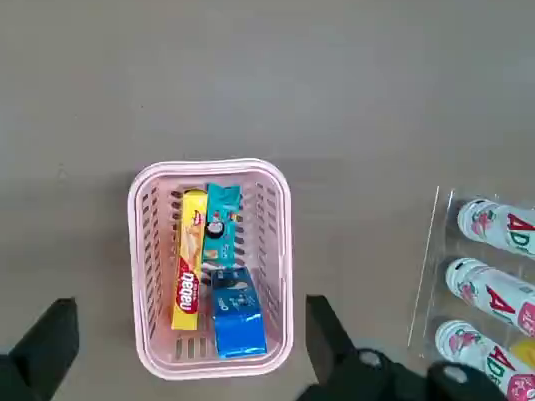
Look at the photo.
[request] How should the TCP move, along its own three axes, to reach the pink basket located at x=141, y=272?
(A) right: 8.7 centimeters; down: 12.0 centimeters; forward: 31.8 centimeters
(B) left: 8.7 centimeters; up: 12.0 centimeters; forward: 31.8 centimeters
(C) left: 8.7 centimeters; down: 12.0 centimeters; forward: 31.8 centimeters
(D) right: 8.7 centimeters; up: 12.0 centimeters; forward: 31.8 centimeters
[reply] C
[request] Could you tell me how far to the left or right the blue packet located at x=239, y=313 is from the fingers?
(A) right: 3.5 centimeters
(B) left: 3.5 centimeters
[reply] A
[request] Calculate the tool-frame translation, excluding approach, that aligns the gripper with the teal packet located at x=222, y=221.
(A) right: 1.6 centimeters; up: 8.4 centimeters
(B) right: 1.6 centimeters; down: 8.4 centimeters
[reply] B
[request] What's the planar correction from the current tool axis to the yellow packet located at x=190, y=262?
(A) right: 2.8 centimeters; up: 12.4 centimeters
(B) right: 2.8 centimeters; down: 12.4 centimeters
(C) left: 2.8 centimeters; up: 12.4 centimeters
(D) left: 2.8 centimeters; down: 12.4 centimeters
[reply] D
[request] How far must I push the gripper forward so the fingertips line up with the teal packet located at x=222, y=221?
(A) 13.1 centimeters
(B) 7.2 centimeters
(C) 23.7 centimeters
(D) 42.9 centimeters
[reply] D
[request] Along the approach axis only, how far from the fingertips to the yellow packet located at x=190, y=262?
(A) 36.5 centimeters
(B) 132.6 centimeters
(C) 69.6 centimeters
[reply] A
